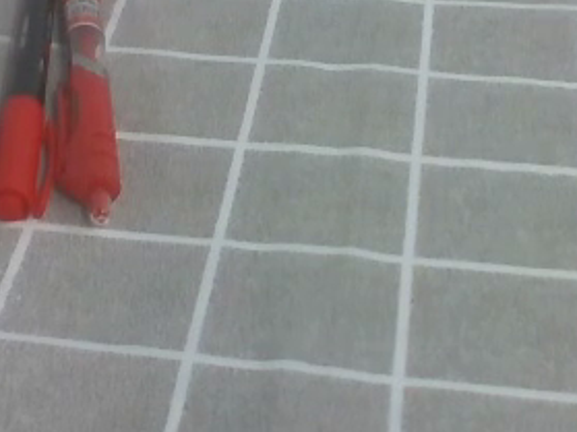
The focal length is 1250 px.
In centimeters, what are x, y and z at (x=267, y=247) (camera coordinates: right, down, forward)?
(-0.5, 0.8, 31.0)

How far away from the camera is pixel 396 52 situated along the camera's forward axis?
371 mm

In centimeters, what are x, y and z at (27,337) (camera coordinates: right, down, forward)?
(-6.0, 2.8, 28.8)

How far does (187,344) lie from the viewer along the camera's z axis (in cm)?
28.6

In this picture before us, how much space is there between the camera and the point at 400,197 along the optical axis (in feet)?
1.06

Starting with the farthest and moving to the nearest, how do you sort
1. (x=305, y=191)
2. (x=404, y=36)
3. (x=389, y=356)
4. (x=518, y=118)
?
1. (x=404, y=36)
2. (x=518, y=118)
3. (x=305, y=191)
4. (x=389, y=356)

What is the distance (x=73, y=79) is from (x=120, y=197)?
0.04 meters

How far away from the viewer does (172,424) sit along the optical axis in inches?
10.58

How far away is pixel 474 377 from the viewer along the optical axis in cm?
27.9

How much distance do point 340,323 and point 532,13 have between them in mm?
144

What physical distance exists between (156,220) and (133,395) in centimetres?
5.7

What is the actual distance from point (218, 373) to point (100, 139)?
8.0cm

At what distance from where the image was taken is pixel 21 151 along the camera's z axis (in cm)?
32.2

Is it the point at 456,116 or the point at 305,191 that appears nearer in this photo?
the point at 305,191

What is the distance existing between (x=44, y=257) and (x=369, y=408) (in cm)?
9.1

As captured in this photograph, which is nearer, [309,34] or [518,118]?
[518,118]

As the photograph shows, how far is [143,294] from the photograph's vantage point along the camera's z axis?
0.977ft

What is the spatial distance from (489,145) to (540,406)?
9.0cm

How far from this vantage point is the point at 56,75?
35.7 cm

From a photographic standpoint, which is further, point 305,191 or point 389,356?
point 305,191

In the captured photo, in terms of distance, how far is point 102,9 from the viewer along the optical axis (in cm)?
38.8

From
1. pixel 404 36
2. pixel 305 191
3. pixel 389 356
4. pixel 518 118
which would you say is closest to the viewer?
pixel 389 356

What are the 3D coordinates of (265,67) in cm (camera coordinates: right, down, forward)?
(-0.7, -4.4, 36.6)
